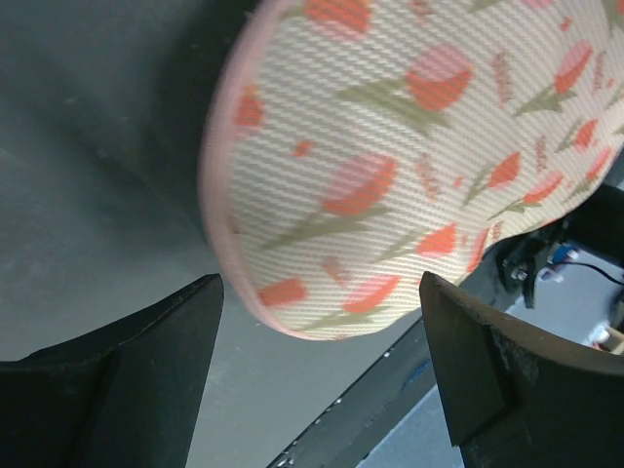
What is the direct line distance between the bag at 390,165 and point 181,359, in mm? About 90 millimetres.
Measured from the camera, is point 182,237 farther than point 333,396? No.
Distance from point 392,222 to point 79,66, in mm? About 115 millimetres.
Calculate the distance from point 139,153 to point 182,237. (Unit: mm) About 40 millimetres.
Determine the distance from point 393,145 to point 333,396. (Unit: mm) About 230 millimetres.
